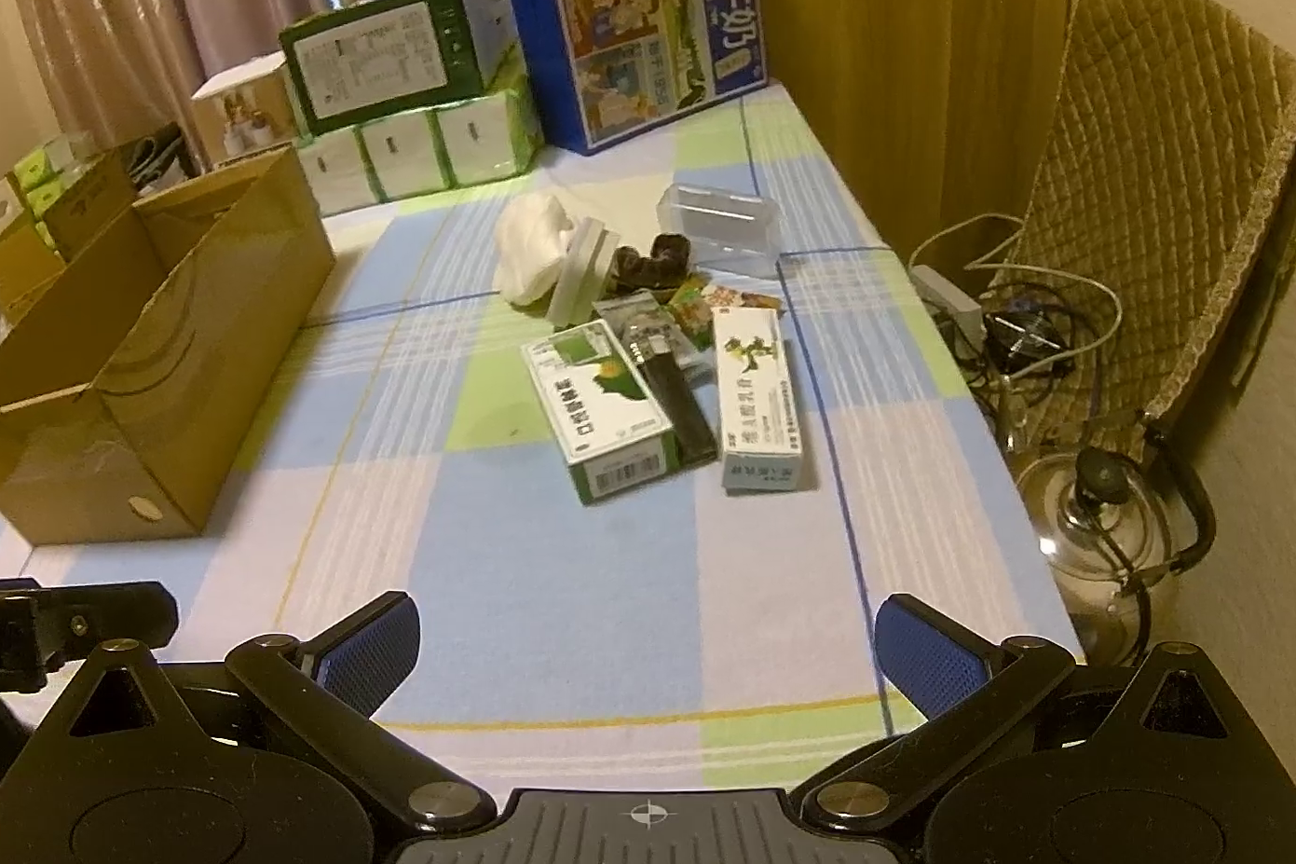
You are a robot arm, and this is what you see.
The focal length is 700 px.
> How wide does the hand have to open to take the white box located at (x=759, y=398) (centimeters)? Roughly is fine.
4
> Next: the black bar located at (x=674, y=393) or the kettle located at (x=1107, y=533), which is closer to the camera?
black bar
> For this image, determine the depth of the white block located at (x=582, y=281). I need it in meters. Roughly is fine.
0.45
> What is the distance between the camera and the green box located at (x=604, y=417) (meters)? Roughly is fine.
0.37
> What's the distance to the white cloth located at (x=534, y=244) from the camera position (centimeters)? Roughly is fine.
48
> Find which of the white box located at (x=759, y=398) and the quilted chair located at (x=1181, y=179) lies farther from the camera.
quilted chair
